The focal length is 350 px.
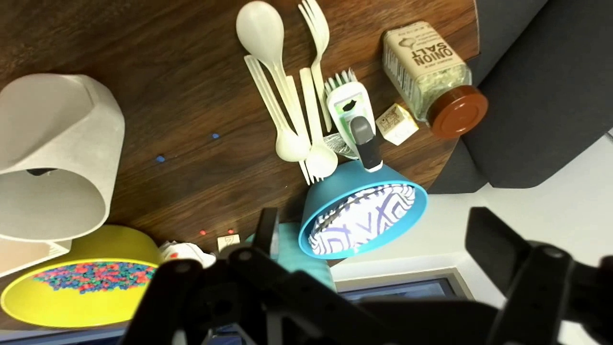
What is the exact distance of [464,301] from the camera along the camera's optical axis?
0.10 m

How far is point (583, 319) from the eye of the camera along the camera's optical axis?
0.378 ft

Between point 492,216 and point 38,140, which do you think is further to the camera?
point 38,140

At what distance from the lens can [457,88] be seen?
0.28 metres

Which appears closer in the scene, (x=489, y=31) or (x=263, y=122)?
(x=263, y=122)

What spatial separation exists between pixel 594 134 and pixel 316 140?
1008 mm

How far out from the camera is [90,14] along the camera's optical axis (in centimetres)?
24.3

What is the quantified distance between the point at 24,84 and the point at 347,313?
0.941ft

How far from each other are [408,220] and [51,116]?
0.42 m

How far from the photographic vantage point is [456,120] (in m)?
0.29

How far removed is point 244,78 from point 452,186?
1.51 m

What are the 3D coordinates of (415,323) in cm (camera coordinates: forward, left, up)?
(8.7, -2.6, -3.7)

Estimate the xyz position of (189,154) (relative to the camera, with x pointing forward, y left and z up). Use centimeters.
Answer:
(36.7, 12.5, 2.1)

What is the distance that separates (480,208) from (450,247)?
1561 mm

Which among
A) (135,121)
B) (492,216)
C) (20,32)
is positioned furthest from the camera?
(135,121)

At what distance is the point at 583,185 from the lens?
4.143 feet

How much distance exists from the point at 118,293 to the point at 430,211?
1.44 meters

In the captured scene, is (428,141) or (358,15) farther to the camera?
(428,141)

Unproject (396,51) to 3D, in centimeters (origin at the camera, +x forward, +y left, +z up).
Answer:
(30.3, -7.5, 10.6)

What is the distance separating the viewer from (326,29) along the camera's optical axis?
29.6 centimetres

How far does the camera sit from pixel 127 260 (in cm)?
38.7

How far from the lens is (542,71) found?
0.94 metres

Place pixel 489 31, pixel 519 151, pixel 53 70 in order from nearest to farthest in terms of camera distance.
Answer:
1. pixel 53 70
2. pixel 489 31
3. pixel 519 151
